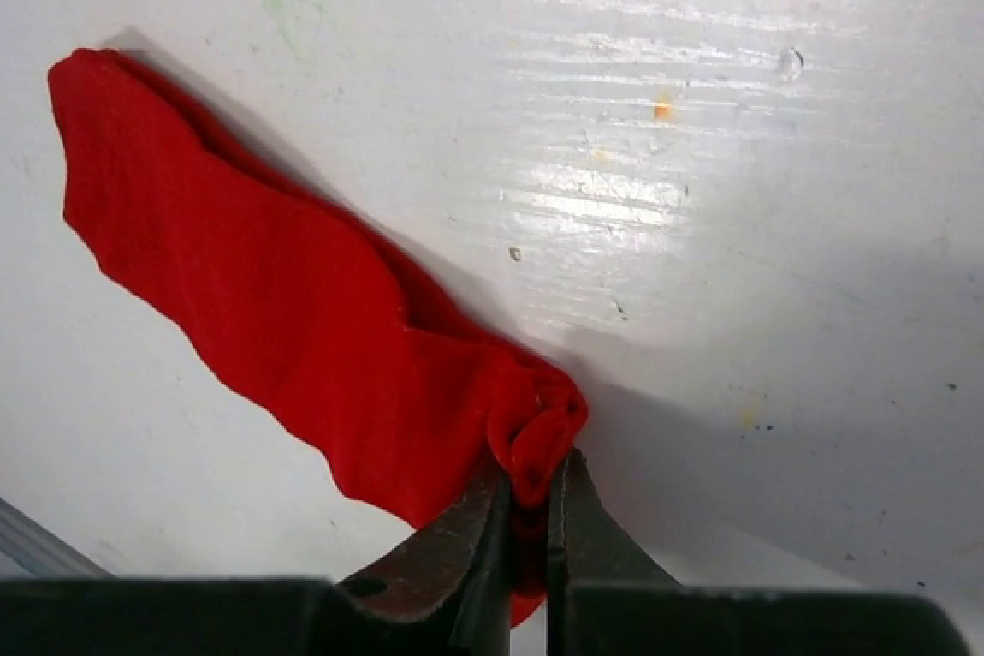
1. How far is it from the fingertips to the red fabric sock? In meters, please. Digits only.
0.071
